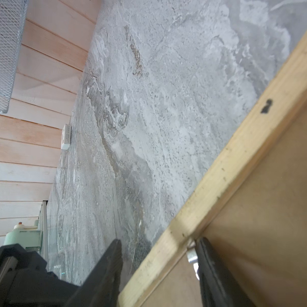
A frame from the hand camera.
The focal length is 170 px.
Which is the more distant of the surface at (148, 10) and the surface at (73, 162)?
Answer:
The surface at (73, 162) is farther.
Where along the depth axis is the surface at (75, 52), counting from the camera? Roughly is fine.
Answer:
The depth is 49 cm.
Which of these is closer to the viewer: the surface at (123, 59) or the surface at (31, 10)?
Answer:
The surface at (123, 59), it seems.
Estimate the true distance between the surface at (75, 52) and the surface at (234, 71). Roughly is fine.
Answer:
I'd say 52 cm.
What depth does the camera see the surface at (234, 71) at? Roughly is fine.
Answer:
Around 11 cm.
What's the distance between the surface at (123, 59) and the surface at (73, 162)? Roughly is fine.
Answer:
About 24 cm.
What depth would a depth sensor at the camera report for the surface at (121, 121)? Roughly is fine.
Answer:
Its depth is about 23 cm.
